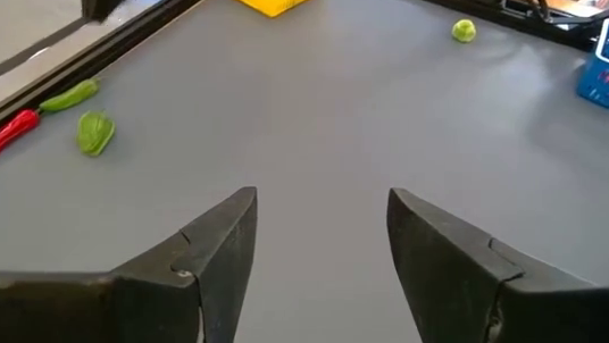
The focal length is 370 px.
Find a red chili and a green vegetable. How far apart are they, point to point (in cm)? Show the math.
Red chili: at (26, 118), depth: about 32.7 cm
Green vegetable: at (94, 133), depth: about 32.0 cm
Difference across the image: about 6.7 cm
Depth difference = 32.7 - 32.0 = 0.7 cm
Distance = sqrt(difference across the image^2 + depth difference^2) = sqrt(6.7^2 + 0.7^2) = 6.7 cm
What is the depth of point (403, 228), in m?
0.088
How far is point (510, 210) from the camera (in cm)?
33.0
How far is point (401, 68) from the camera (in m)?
0.451
